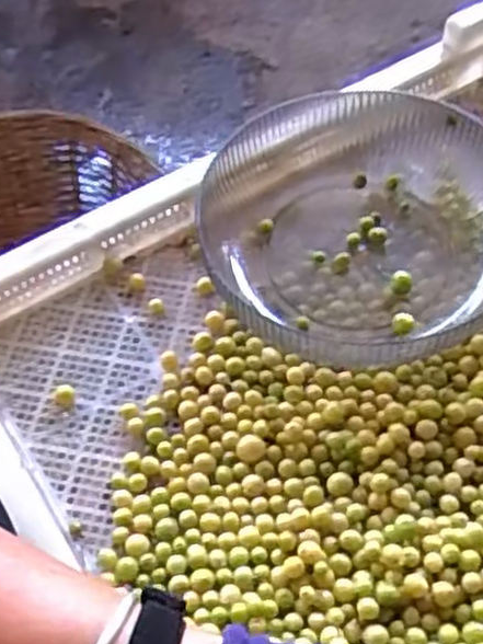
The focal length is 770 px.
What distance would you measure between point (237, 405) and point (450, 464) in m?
0.156

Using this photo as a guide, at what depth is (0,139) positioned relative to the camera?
101.3 centimetres

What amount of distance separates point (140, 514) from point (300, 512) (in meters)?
0.108

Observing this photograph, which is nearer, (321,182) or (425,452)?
(425,452)

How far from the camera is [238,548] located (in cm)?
49.0

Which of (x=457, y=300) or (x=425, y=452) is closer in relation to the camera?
(x=425, y=452)

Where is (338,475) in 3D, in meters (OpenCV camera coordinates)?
(0.067, 0.107, 0.521)

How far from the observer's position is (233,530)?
1.637 ft

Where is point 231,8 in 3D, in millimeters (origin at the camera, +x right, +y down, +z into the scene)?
(-19, -545, 1430)

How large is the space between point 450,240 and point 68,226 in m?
0.308

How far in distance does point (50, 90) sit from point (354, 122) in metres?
0.831

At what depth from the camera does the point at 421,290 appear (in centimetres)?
60.8

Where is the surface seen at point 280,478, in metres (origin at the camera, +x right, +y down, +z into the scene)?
(0.027, 0.109, 0.523)

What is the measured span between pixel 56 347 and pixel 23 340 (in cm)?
2.9

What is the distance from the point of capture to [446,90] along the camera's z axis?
2.465ft

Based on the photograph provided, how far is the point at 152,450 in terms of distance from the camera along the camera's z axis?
53.7cm

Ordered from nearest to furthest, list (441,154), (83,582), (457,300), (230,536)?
1. (83,582)
2. (230,536)
3. (457,300)
4. (441,154)

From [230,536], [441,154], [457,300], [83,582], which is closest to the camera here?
[83,582]

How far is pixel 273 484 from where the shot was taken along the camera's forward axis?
0.519 meters

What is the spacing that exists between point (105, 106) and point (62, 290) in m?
0.733

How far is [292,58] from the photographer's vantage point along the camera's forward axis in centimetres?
135.6

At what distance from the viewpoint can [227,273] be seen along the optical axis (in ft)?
1.812

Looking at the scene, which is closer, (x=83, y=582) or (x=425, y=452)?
(x=83, y=582)
